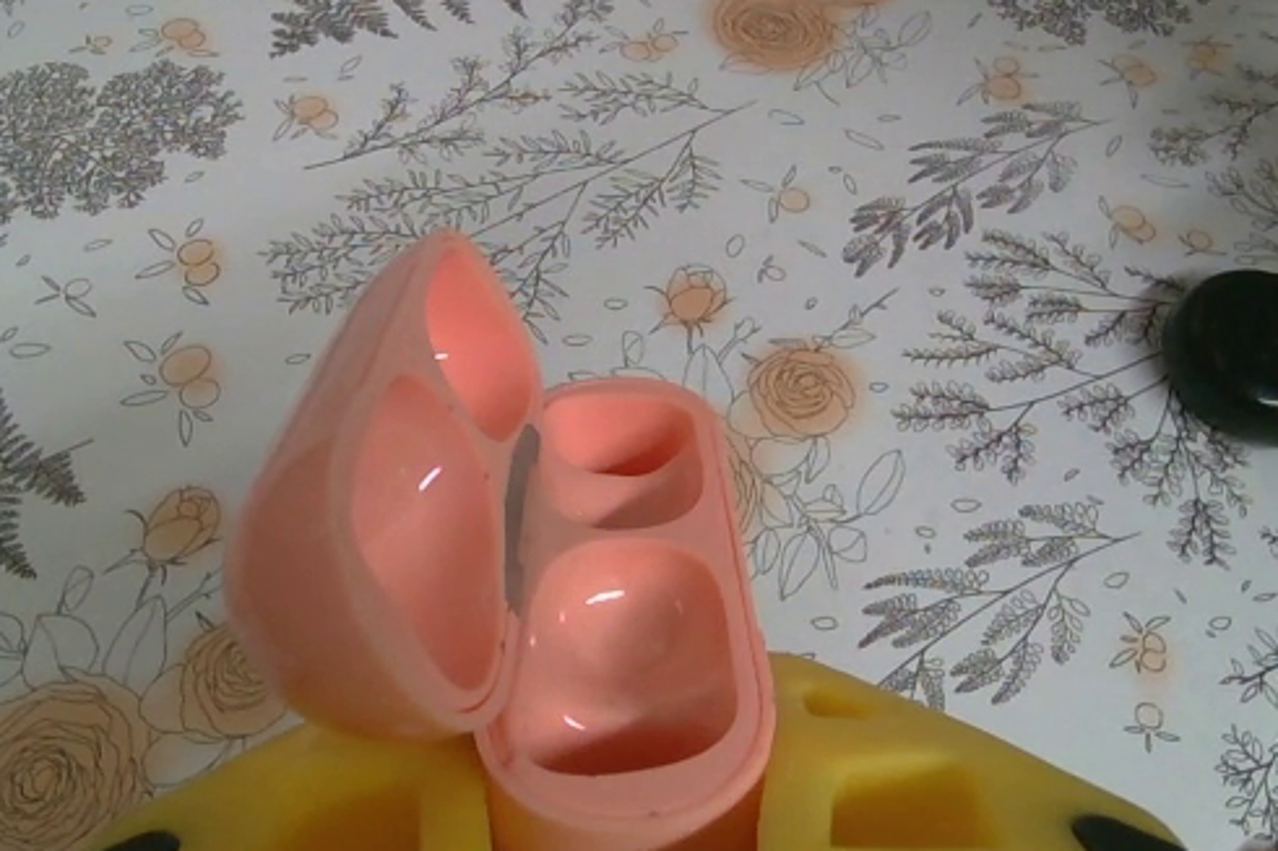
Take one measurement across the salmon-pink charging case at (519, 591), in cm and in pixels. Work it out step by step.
True size ≈ 3.9 cm
Endpoints: (284, 431), (765, 760)
Apparent size = √((765 - 284)² + (760 - 431)²) = 583 px
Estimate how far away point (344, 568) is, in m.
0.058
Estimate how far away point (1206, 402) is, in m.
0.250
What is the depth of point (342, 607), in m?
0.057
